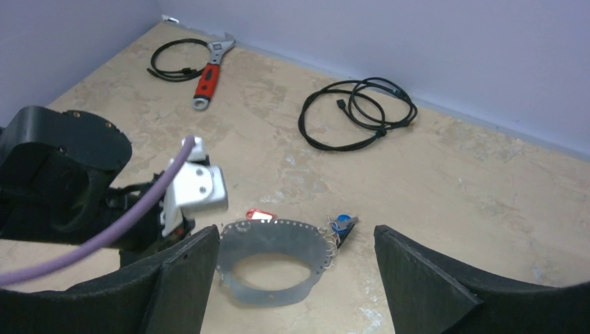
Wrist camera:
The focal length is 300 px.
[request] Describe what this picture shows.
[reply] A gripper's dark fingers reach over a tan surface holding tools, coiled cables and a curved grey textured strip, with a black and white robotic device at the left.
[request] so is the point at pixel (341, 223) left of the tool tip or what
Reply YES or NO.
[reply] NO
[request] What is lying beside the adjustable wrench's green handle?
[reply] The handle is red, not green; a black cable lies beside it.
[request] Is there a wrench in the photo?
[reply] Yes, there is.
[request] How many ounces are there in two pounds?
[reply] 32 ounces
